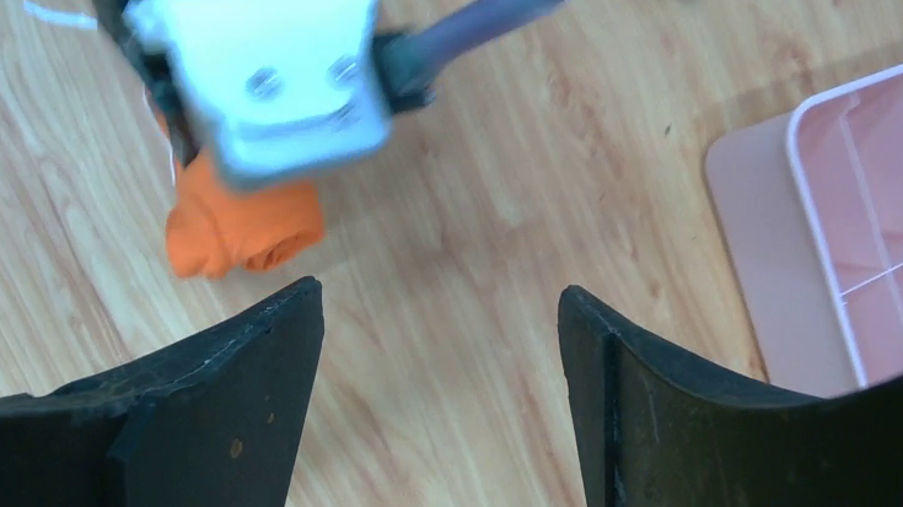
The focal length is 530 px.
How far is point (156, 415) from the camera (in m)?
0.069
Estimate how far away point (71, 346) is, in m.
0.267
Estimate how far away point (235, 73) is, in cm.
11.5
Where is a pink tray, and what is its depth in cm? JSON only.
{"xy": [847, 183], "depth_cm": 38.2}
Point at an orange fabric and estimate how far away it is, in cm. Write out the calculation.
Position in the image: (232, 231)
Opposite edges: (170, 213), (322, 213)
Apparent size = 322 - 170 = 152 px
True size ≈ 6.7 cm
Distance = focal length · true size / apparent size = 530 · 6.7 / 152 = 23.4 cm
